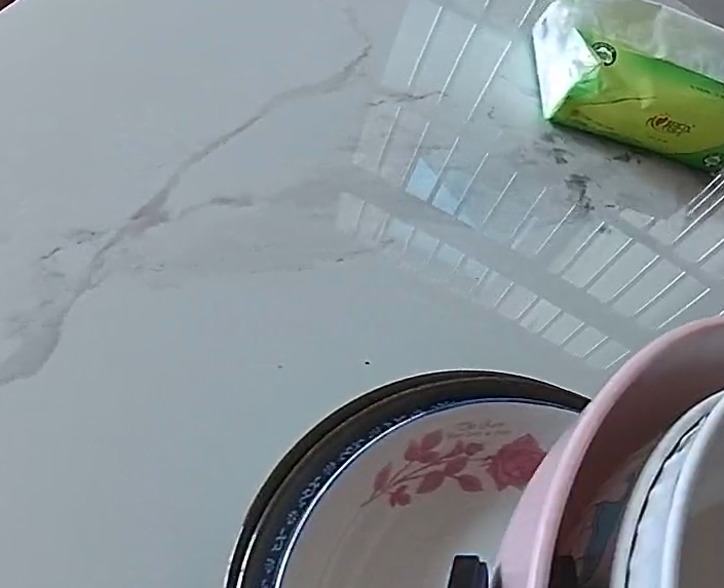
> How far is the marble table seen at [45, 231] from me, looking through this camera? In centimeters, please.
About 25.9 cm
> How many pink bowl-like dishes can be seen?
Just one
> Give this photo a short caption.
Dishes on a glossy marble-patterned table
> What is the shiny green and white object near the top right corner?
It looks like a soft plastic pack of tissues.
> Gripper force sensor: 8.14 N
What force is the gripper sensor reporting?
8.14 N
